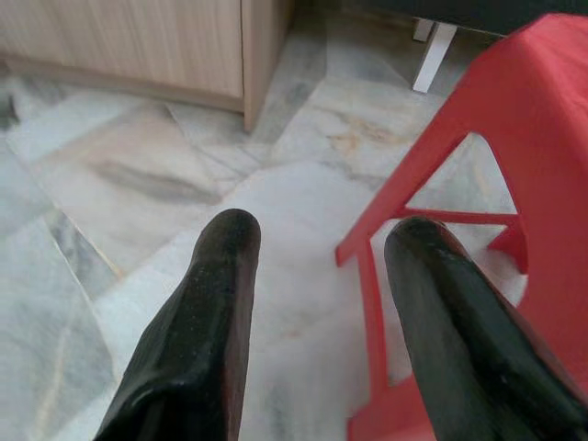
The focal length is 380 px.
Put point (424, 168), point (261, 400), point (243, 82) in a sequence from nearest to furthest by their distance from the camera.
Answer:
point (424, 168) → point (261, 400) → point (243, 82)

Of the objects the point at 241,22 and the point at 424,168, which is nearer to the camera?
the point at 424,168

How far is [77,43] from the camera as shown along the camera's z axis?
691 mm

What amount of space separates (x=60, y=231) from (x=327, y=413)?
534mm

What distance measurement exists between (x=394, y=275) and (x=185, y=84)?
0.729 metres

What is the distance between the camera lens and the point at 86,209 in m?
0.672

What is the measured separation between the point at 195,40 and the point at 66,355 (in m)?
0.541

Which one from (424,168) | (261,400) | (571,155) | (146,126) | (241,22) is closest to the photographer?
(571,155)

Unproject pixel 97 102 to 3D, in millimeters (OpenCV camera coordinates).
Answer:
(-439, -261, 823)

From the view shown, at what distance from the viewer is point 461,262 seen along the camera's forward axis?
0.247ft

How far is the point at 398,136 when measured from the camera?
0.849 m

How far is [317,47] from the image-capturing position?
3.283ft

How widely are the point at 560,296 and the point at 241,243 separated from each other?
0.695 feet

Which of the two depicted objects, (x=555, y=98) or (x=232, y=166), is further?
(x=232, y=166)

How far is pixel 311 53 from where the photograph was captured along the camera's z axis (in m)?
0.984

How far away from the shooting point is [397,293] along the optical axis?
9.9 cm

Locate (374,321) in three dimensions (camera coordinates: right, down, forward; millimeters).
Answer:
(101, 130, 482)

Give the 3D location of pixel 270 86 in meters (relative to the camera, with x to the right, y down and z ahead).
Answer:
(-0.061, -0.321, 0.897)

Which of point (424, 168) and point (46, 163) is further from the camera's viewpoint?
point (46, 163)

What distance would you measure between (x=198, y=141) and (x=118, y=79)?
202 mm

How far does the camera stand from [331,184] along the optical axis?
75.3 cm

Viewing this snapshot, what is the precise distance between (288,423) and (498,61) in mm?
500

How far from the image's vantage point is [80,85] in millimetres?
840
